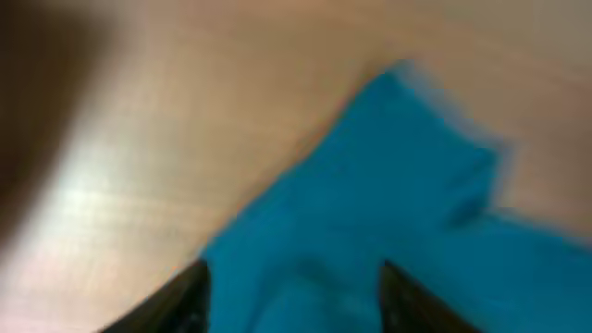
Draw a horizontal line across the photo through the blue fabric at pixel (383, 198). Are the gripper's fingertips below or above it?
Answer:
below
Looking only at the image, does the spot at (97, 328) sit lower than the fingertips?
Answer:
yes
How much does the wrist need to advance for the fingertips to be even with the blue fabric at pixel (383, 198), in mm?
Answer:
159 mm
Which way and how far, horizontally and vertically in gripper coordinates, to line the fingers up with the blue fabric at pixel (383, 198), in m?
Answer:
0.079 m right and 0.071 m down
